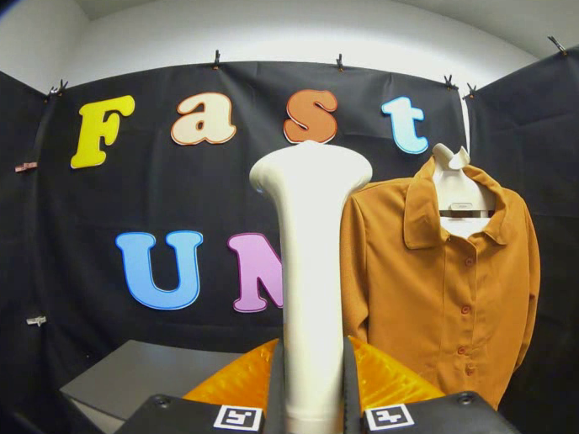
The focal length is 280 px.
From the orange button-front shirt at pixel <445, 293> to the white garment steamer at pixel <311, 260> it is 36.8 centimeters.
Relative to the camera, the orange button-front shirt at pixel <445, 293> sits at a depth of 38.5 centimeters.
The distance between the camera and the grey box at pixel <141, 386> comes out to 36.3 centimeters.
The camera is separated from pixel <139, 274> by 83.3 centimeters.
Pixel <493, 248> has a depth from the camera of 39.1 centimeters.
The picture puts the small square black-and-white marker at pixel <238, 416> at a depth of 6.0 centimeters.
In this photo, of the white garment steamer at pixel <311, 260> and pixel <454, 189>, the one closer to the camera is the white garment steamer at pixel <311, 260>.
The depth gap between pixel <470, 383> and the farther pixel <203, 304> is 52.7 centimeters.
